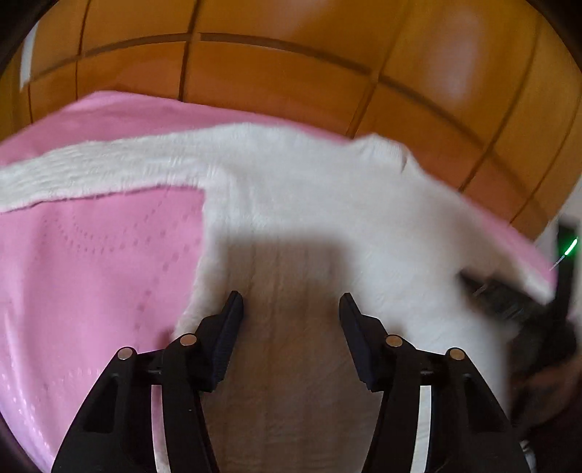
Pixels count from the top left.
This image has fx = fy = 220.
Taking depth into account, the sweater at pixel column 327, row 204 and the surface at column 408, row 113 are 0.372 m apart.
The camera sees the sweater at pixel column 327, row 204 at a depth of 0.200 m.
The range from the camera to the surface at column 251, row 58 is 0.321 m.
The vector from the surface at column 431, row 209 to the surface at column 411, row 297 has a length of 0.170 m.
